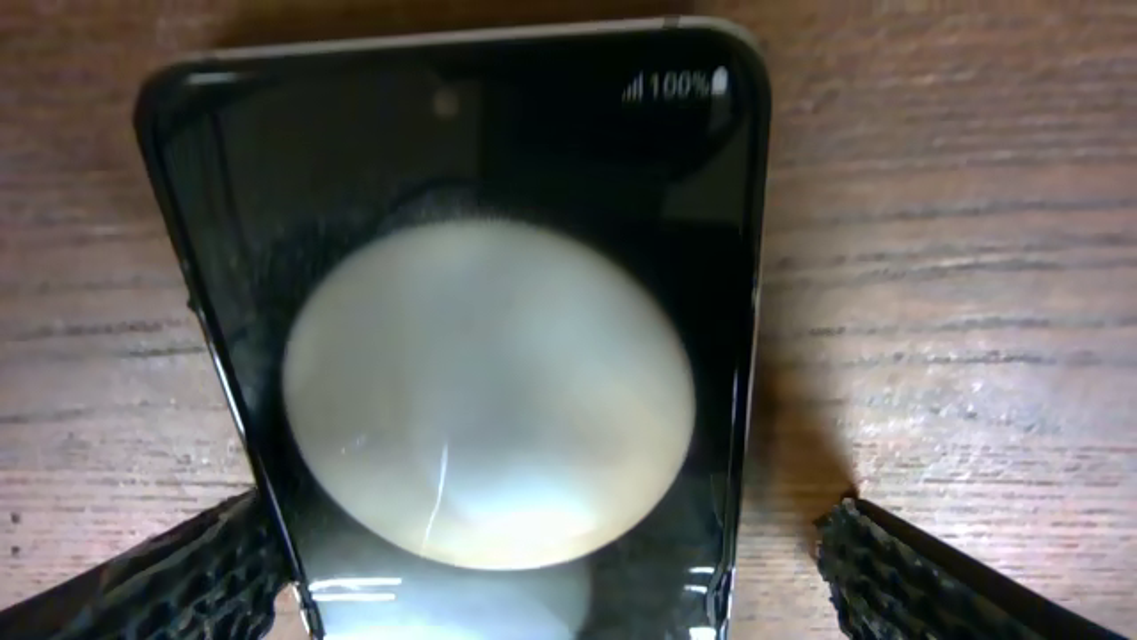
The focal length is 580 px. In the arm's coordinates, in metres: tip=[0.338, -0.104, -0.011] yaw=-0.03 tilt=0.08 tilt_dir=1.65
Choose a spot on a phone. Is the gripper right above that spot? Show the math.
Phone: pixel (571, 134)
Going straight down, the gripper lands at: (563, 525)
Gap right in the image ≈ 0.001 m
Gap up in the image ≈ 0.062 m
Image right, in the arm's axes = (cos(yaw), sin(yaw)) = (cos(-0.03), sin(-0.03)) = (1.000, -0.030)
Image up, in the arm's axes = (-sin(yaw), cos(yaw)) = (0.030, 1.000)
Move = gap right × image right + gap up × image up = 0.001 × (1.000, -0.030) + 0.062 × (0.030, 1.000) = (0.003, 0.062) m
New position = tip + move = (0.338, -0.104) + (0.003, 0.062) = (0.341, -0.042) m
Distance to move = √(0.003² + 0.062²) = 0.062 m
Lined up (within 0.02 m)? 0.062 ≥ 0.02, so no
